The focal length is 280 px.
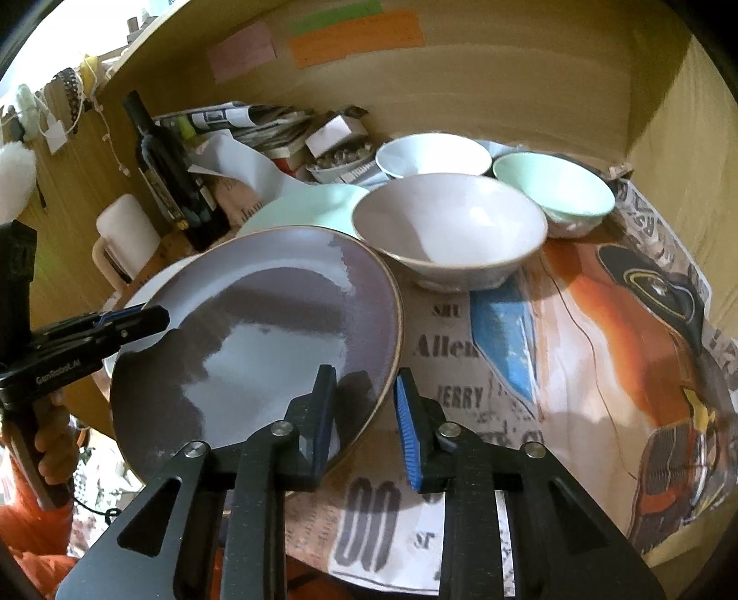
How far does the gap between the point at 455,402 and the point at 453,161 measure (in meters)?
0.32

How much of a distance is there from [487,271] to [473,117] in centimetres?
31.5

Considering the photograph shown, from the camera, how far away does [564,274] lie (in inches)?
8.01

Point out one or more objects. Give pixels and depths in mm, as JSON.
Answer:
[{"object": "plate", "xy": [277, 323], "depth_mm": 174}]

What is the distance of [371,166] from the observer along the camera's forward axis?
361mm

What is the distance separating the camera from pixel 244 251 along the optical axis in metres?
0.20

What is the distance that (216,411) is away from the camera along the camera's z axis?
14.2 centimetres

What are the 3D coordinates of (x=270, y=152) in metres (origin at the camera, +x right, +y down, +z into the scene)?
(-0.135, -0.227, 0.362)

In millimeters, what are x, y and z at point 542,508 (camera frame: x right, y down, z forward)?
(42, 47, 43)

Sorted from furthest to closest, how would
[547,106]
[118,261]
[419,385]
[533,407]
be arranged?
1. [118,261]
2. [547,106]
3. [419,385]
4. [533,407]

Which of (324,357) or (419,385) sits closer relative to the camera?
(324,357)

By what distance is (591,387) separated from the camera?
0.432 ft

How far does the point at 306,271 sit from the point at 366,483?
13.7cm

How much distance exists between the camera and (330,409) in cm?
9.5

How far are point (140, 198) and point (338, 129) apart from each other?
355 millimetres

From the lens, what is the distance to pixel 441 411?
0.289 feet

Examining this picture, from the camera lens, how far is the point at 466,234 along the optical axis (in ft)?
0.85

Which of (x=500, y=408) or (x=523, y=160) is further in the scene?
(x=523, y=160)
